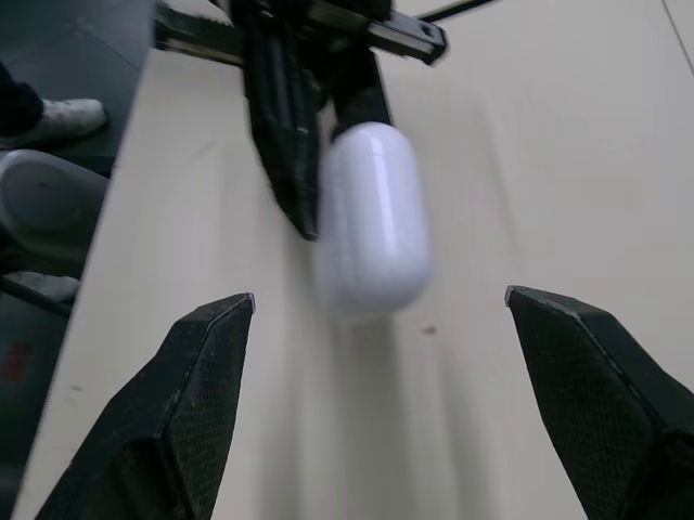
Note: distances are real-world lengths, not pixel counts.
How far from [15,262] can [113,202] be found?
0.717 feet

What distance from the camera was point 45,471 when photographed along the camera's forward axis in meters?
0.17

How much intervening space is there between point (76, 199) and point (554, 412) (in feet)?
1.29

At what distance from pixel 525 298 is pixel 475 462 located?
0.13 m

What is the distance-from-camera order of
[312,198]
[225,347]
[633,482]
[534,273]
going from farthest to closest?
[534,273], [312,198], [225,347], [633,482]

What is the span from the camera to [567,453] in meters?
0.08

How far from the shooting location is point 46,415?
0.17 metres

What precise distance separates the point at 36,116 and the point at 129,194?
0.97 metres

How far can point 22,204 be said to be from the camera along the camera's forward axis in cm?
32.8

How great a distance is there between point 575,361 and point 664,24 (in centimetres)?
43.1

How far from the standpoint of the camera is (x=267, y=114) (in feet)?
0.41

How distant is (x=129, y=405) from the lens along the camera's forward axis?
62 millimetres

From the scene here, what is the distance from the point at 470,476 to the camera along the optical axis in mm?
190

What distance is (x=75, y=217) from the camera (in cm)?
35.3

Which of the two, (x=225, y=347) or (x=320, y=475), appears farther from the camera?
(x=320, y=475)

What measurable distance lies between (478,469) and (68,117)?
1163 mm

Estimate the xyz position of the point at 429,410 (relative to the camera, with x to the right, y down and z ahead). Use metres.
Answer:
(0.038, 0.070, 0.199)

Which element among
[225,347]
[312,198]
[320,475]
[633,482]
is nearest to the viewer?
[633,482]

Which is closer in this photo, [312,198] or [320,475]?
[312,198]

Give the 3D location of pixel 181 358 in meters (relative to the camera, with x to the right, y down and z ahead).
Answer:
(-0.027, 0.016, 0.069)

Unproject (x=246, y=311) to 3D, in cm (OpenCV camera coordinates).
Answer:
(-2.4, 1.1, 9.8)

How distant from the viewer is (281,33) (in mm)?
135
